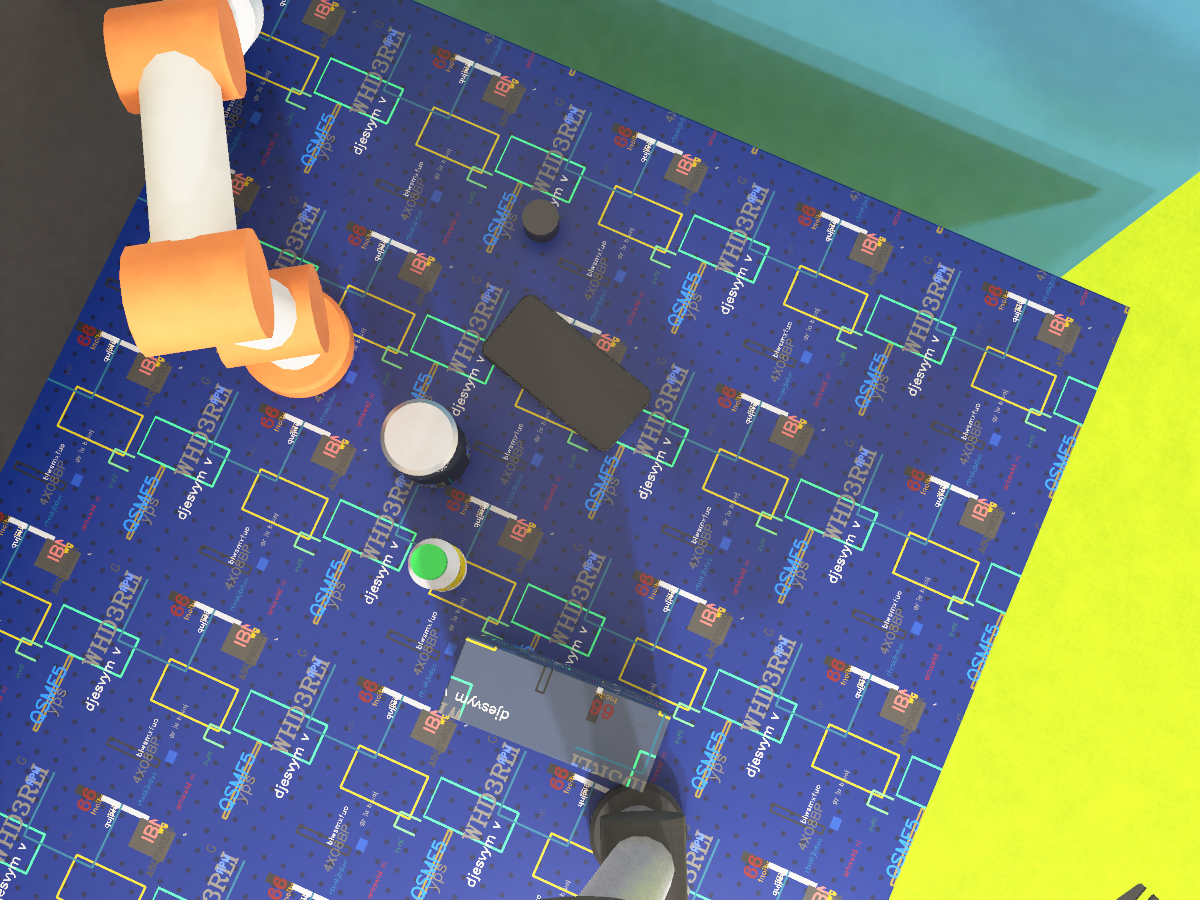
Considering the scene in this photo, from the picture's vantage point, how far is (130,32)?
1.046 m

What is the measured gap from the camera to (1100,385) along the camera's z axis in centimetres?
226.3

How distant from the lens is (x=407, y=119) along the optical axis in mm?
1378

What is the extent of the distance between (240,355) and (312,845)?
0.447 m

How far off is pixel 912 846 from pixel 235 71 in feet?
5.230

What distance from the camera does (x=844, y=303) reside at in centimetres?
135.6

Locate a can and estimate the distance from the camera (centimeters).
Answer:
[425, 443], 121.7 centimeters

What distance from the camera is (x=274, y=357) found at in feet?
3.982

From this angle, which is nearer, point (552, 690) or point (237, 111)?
point (552, 690)

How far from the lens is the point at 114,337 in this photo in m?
1.352

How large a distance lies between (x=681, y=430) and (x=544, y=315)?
0.167 m

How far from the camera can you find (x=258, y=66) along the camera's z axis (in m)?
1.384

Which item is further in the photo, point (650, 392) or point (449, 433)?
point (650, 392)

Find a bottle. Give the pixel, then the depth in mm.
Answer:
(437, 565), 1211 mm

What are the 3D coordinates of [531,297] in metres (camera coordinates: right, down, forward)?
(-0.064, -0.143, 1.348)

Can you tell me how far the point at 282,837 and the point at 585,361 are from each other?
0.512 metres

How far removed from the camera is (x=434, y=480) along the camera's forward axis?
126.6cm

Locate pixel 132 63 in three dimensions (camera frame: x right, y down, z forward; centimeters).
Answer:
(-34.0, -28.1, 104.8)

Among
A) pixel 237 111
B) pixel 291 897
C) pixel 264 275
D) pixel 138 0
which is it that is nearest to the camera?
pixel 264 275
